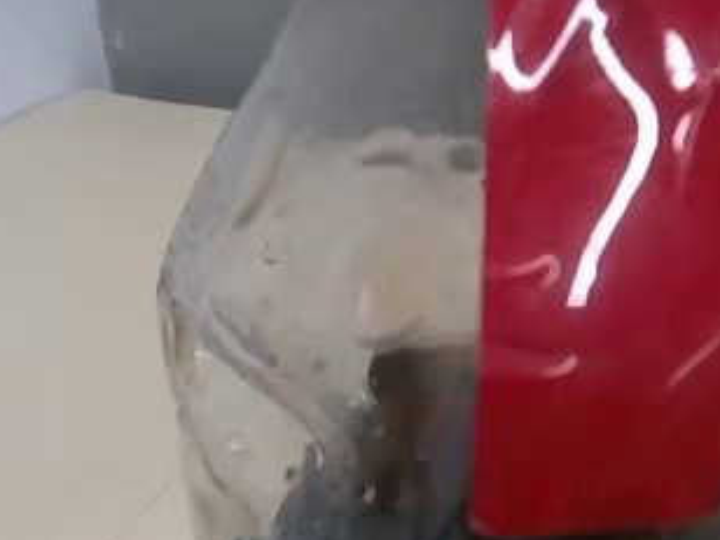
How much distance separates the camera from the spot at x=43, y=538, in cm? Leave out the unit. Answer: 33.0
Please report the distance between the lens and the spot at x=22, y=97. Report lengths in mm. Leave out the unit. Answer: 797
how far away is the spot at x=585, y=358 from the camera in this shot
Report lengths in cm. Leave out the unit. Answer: 6.7
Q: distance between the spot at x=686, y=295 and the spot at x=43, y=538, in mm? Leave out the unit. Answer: 311
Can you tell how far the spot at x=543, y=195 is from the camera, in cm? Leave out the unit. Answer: 7.0
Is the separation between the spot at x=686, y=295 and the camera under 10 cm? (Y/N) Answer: Y.
